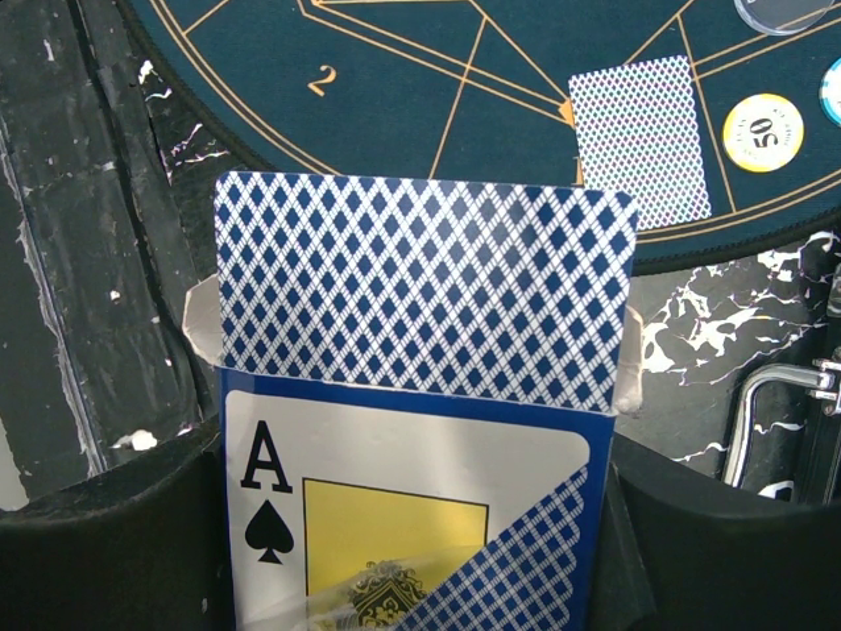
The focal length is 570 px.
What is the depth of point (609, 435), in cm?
8.1
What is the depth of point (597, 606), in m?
0.09
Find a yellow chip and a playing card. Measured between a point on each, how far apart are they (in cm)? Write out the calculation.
Yellow chip: at (763, 127), depth ≈ 29.6 cm
Playing card: at (632, 98), depth ≈ 30.3 cm
Difference in the image plane ≈ 6.9 cm
Depth difference = 30.3 - 29.6 = 0.7 cm
Distance = sqrt(difference in the image plane^2 + depth difference^2) = sqrt(6.9^2 + 0.7^2) = 6.9 cm
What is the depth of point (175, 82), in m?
0.33
